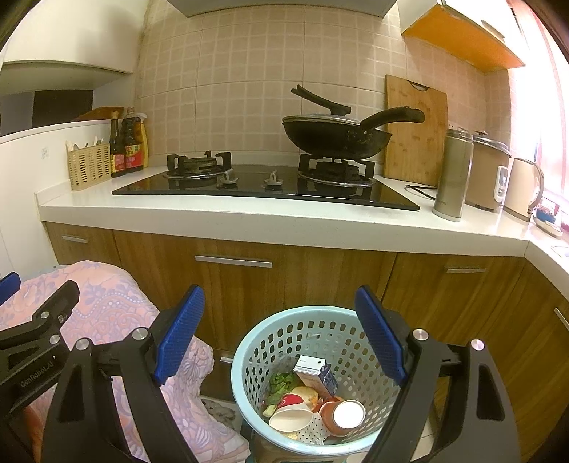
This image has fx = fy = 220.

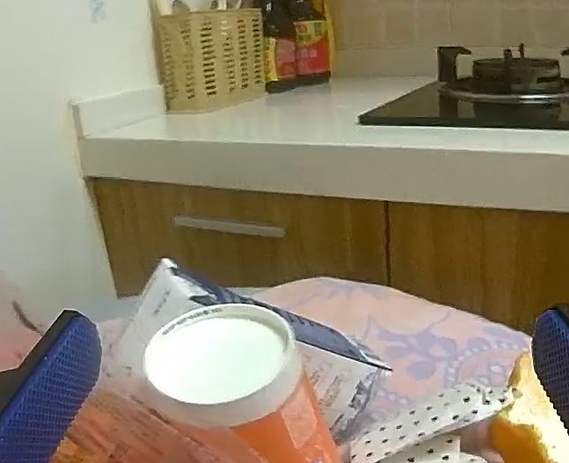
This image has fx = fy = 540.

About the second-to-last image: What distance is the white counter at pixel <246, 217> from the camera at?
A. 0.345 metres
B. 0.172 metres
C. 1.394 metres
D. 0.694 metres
A. 0.345 metres
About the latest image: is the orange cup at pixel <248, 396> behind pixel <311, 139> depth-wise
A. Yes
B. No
B. No
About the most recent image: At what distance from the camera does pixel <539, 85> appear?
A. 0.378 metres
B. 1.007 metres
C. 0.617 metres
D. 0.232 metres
C. 0.617 metres
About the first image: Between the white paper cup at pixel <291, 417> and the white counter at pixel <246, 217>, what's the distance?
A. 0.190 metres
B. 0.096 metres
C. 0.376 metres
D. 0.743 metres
C. 0.376 metres
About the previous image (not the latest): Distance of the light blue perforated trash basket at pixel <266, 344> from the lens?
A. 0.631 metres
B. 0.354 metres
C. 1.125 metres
B. 0.354 metres
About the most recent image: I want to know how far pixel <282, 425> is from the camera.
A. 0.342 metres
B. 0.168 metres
B. 0.168 metres
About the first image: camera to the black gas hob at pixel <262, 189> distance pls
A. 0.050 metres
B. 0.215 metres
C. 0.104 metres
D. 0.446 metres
D. 0.446 metres
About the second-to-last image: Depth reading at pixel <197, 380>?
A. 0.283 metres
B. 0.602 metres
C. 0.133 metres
A. 0.283 metres
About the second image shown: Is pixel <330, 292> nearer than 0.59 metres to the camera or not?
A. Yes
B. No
A. Yes
